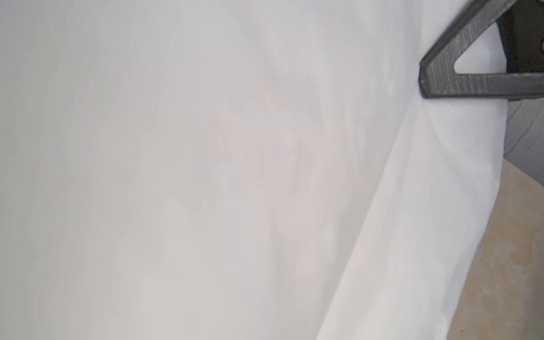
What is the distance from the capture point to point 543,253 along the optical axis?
0.617 m

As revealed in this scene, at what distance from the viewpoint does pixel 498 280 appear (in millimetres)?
565

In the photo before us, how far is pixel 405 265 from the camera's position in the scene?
0.137m

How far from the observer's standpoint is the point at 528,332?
53.1 centimetres

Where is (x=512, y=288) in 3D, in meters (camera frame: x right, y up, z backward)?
(0.310, -0.148, -0.565)

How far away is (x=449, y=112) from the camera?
0.188 m

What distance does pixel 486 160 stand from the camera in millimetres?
200

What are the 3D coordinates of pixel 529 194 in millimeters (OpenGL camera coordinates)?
(384, -42, -680)

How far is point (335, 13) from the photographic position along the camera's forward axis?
0.286 feet

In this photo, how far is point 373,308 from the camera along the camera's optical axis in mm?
117

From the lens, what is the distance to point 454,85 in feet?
0.607
